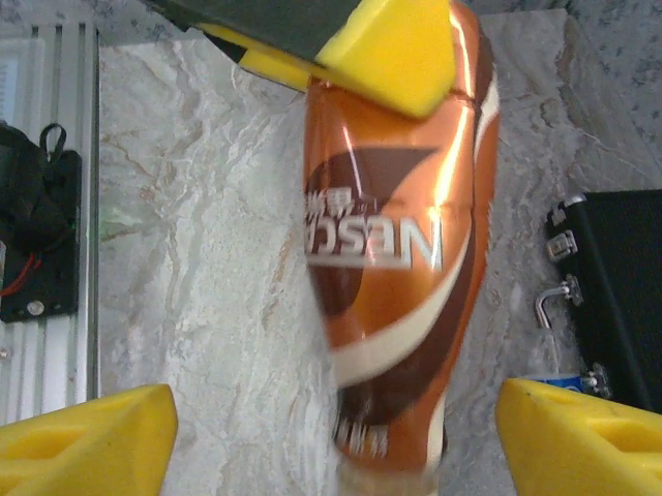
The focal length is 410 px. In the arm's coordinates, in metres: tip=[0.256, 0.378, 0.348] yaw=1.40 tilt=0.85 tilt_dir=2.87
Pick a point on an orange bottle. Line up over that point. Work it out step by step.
Orange bottle: at (398, 258)
Going straight down, the gripper lands at: (300, 417)
Gap right in the image ≈ 0.016 m
Gap up in the image ≈ 0.034 m
Image right, in the arm's axes = (cos(yaw), sin(yaw)) = (cos(1.40), sin(1.40)) = (0.170, 0.985)
Image up, in the arm's axes = (-sin(yaw), cos(yaw)) = (-0.985, 0.170)
Move = gap right × image right + gap up × image up = 0.016 × (0.170, 0.985) + 0.034 × (-0.985, 0.170) = (-0.031, 0.022) m
New position = tip + move = (0.256, 0.378) + (-0.031, 0.022) = (0.225, 0.400) m
Distance to move = √((-0.031)² + 0.022²) = 0.038 m
Already lined up (within 0.02 m)? 0.038 ≥ 0.02, so no
